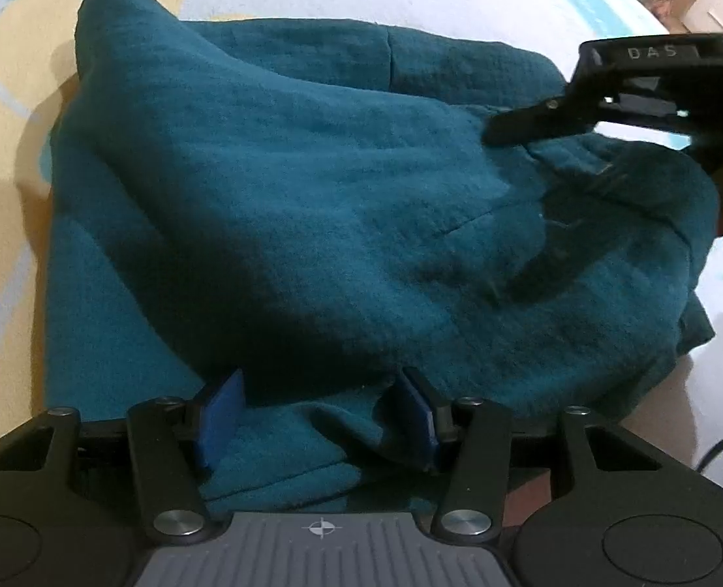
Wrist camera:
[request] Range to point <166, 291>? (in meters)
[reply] 0.134
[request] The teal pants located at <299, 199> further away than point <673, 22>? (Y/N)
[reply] N
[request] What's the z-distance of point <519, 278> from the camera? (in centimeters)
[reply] 16.5
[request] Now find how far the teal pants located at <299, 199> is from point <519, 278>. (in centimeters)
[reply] 8.0
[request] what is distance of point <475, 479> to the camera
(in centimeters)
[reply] 7.5
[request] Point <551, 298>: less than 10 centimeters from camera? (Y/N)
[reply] N
